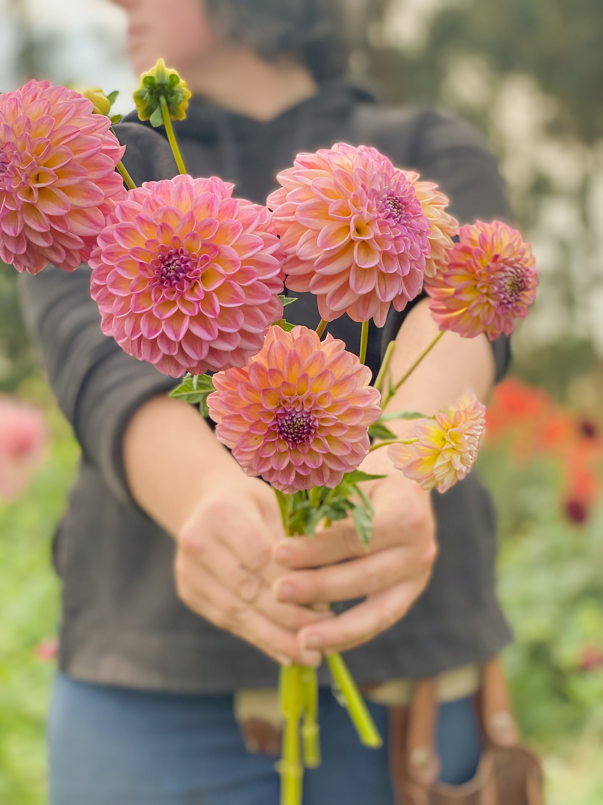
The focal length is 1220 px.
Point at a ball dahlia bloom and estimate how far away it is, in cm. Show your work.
Pixel: (187, 275)
Endpoints: (149, 182), (226, 367)
Size in pixels = √((226 - 149)² + (367 - 182)²) = 200 px
Actual size ≈ 10.3 cm
Depth = focal length × actual size / size in pixels = 1220 × 10.3 / 200 = 62.8 cm
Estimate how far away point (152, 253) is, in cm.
62.4
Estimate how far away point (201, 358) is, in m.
0.624
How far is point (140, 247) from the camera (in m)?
0.624
